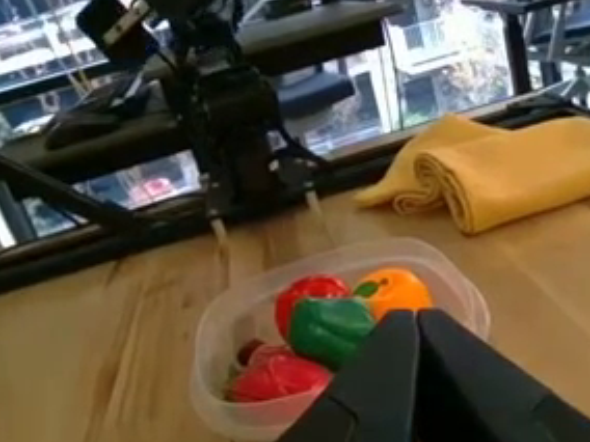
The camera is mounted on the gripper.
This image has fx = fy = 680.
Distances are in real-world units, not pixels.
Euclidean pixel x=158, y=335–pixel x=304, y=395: 24.4 cm.
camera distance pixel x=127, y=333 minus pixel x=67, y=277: -17.3 cm.
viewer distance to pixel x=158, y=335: 55.6 cm.
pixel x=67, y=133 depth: 117.1 cm.
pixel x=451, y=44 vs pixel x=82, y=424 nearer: Pixel x=82, y=424.
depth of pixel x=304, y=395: 34.0 cm.
